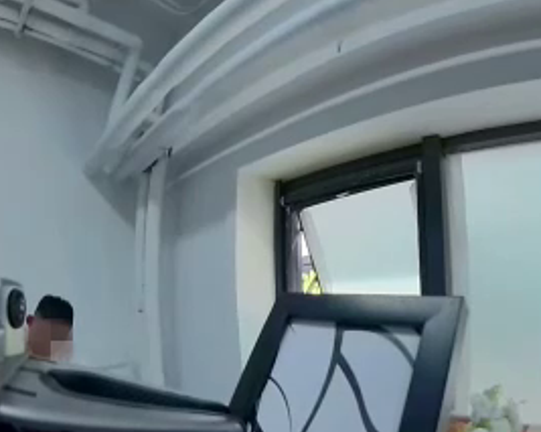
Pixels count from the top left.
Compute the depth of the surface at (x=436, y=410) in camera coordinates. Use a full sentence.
The distance from the camera to the surface at (x=436, y=410) is 0.3 feet.

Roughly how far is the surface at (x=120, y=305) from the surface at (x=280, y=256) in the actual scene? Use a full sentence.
The real-world distance between the surface at (x=120, y=305) and the surface at (x=280, y=256) is approximately 3.8 feet.

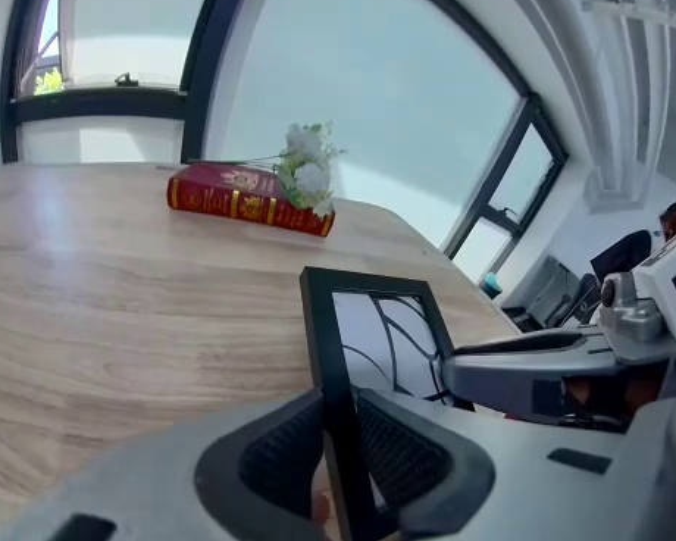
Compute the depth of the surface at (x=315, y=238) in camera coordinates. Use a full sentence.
The distance from the camera to the surface at (x=315, y=238) is 1.2 feet.

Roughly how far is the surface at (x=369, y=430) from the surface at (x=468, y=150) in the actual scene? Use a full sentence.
The real-world distance between the surface at (x=369, y=430) and the surface at (x=468, y=150) is approximately 5.1 feet.

